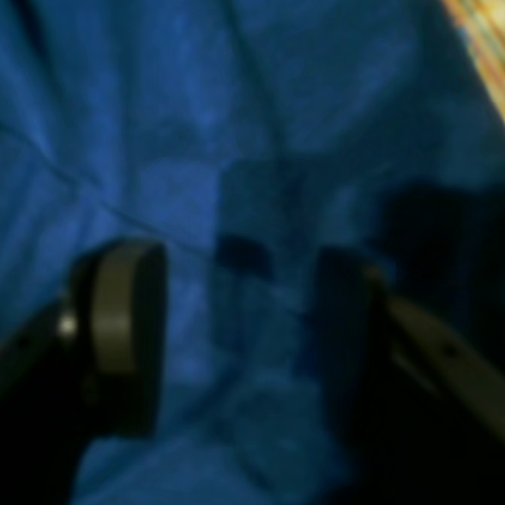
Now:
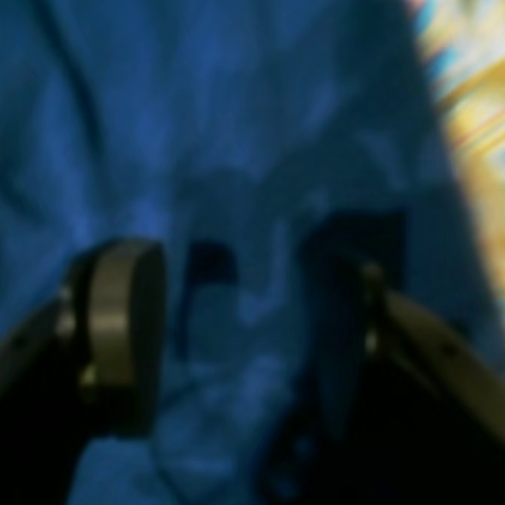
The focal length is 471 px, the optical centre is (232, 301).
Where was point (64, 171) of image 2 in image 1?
[25, 89]
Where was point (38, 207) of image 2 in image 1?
[6, 130]
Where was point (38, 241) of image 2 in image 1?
[10, 164]
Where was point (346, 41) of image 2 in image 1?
out of view
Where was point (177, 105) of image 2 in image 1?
out of view
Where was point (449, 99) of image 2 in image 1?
out of view
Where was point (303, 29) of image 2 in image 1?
out of view
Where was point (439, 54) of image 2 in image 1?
out of view
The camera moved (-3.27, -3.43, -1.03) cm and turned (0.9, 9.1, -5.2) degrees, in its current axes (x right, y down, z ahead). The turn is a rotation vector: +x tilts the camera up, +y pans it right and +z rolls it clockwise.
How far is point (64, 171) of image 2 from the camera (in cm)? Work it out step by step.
In image 1: (25, 89)
Lens distortion: small
With the camera's turn undone = (25, 89) rotated by (-0.9, -9.1, 5.2) degrees = (-47, 58)
Shift in y = 58 - 171 = -113 px
Pixels from centre = 58 - 301 = -243 px
Depth = (focal length × move down - pixels from centre × move ahead) / shift = (471 × (-3.43) - (-243) × (-1.03)) / (-113) = (-1615.53 - 250.29) / (-113) = -1865.82 / (-113) = 16.5 cm
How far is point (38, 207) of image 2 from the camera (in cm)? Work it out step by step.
In image 1: (6, 130)
Lens distortion: small
With the camera's turn undone = (6, 130) rotated by (-0.9, -9.1, 5.2) degrees = (-74, 98)
Shift in x = -74 - 38 = -112 px
Pixels from centre = -74 - 232 = -306 px
Depth = (focal length × move right - pixels from centre × move ahead) / shift = (471 × (-3.27) - (-306) × (-1.03)) / (-112) = (-1540.17 - 315.18) / (-112) = -1855.35 / (-112) = 16.6 cm
